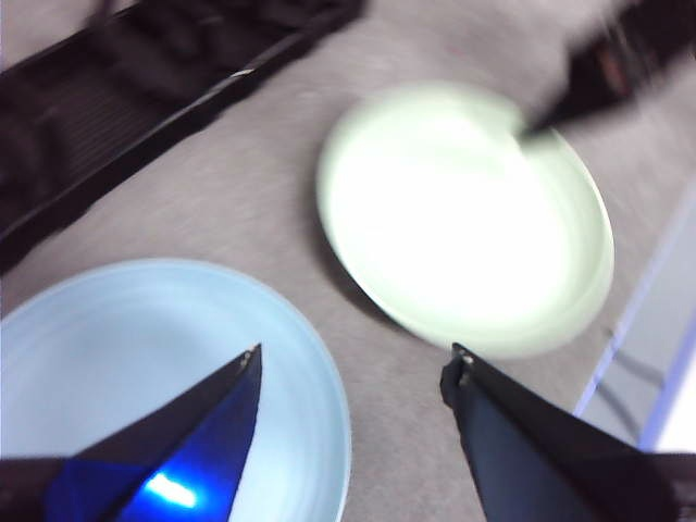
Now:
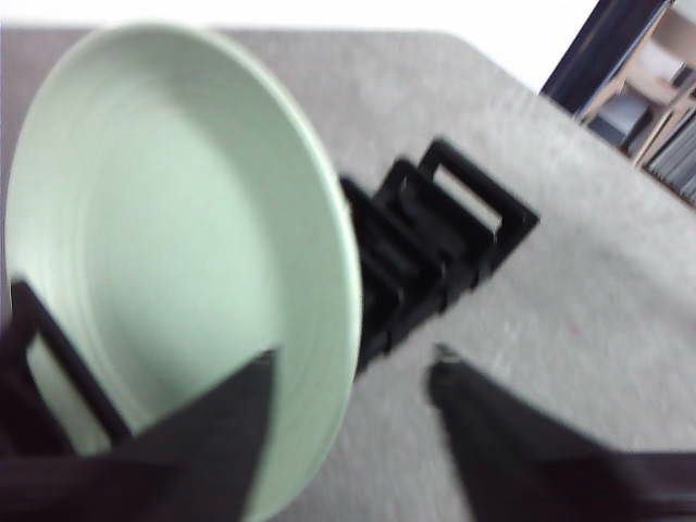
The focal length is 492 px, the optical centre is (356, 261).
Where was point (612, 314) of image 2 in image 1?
[489, 17]
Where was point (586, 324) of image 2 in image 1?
[457, 32]
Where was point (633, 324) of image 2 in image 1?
[511, 22]
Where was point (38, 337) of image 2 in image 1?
out of view
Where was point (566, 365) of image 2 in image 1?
[427, 73]
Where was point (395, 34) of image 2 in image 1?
out of view
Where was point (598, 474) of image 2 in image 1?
on the gripper
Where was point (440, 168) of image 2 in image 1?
out of view
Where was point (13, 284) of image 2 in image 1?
out of view
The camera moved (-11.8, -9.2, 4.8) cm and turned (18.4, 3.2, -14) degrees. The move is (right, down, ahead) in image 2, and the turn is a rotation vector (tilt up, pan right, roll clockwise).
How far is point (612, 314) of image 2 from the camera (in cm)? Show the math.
Match in image 1: (489, 17)
Lens distortion: small
With the camera's turn undone = (489, 17) rotated by (-18.4, -3.2, 14) degrees = (481, 224)
Shift in x = 481 - 612 = -131 px
Pixels from centre = 481 - 356 = 125 px
Depth = (focal length × move right - pixels from centre × move ahead) / shift = (492 × (-11.8) - 125 × 4.8) / (-131) = (-5805.6 - 600) / (-131) = -6405.6 / (-131) = 48.9 cm
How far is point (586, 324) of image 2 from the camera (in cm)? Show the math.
Match in image 1: (457, 32)
Lens distortion: small
With the camera's turn undone = (457, 32) rotated by (-18.4, -3.2, 14) degrees = (451, 229)
Shift in x = 451 - 586 = -135 px
Pixels from centre = 451 - 356 = 95 px
Depth = (focal length × move right - pixels from centre × move ahead) / shift = (492 × (-11.8) - 95 × 4.8) / (-135) = (-5805.6 - 456) / (-135) = -6261.6 / (-135) = 46.4 cm
